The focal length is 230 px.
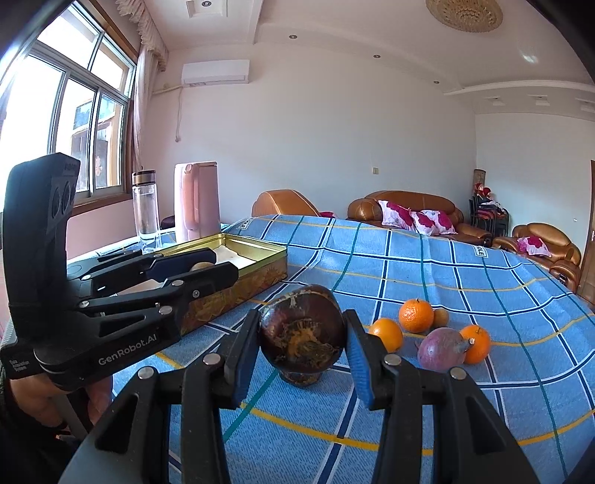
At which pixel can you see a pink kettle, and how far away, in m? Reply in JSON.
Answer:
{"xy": [196, 201], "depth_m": 0.511}

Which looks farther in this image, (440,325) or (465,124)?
(465,124)

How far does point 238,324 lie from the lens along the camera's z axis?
0.874ft

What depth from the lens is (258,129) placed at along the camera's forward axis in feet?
7.628

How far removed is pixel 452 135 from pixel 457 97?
0.861m

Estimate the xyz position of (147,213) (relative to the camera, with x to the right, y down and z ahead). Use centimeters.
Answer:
(-36.5, -10.1, 45.0)

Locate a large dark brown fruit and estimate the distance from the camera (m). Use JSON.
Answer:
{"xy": [302, 331], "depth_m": 0.098}

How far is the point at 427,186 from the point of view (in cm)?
308.4

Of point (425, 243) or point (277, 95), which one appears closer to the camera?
point (425, 243)

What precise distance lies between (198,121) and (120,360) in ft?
9.175

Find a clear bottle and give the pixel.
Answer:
[146,207]

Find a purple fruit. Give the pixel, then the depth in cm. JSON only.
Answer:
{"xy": [441, 349], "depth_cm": 16.7}

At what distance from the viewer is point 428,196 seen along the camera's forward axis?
289.4 centimetres

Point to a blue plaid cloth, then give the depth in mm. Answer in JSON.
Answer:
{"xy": [428, 268], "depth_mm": 415}

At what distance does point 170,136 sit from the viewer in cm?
206.0

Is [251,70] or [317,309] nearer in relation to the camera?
[317,309]

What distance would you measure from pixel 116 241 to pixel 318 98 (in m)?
2.714

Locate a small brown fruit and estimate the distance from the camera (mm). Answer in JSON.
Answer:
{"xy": [441, 317], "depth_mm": 243}

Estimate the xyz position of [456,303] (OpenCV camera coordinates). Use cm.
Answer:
(25.7, 7.7, 30.7)

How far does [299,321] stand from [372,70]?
3.614 m

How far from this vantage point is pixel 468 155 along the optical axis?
3.126 meters

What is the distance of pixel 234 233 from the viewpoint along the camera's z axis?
2.026ft

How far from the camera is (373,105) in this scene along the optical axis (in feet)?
8.279
